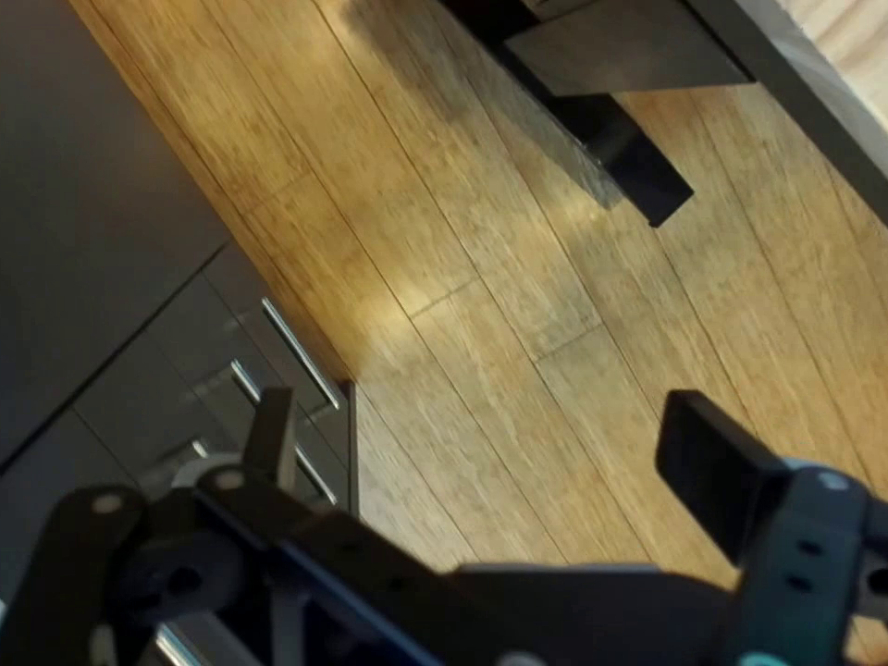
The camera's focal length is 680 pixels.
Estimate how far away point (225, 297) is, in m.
0.80
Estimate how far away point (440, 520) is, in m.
1.26
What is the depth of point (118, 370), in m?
0.48
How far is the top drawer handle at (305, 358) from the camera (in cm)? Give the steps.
Actual size ≈ 17.2 cm
Edges: (262, 299), (340, 406)
Size in pixels = √((340 − 262)² + (406 − 299)²) = 132 px
Distance from the camera = focal length × actual size / size in pixels = 680 × 17.2 / 132 = 88.6 cm
